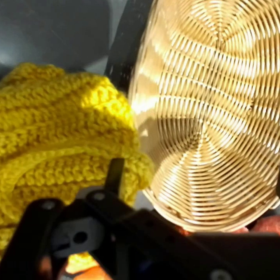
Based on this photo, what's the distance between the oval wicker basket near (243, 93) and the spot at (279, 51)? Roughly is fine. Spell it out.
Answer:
Five centimetres
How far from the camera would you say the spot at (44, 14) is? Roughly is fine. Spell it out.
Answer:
Twenty-three centimetres
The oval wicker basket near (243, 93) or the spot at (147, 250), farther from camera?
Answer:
The oval wicker basket near (243, 93)
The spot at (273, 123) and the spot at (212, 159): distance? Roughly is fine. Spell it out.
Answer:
Six centimetres
